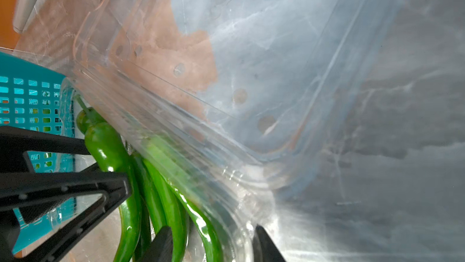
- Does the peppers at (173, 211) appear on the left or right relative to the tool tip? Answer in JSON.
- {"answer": "left"}
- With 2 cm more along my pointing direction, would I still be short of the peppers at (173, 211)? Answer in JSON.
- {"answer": true}
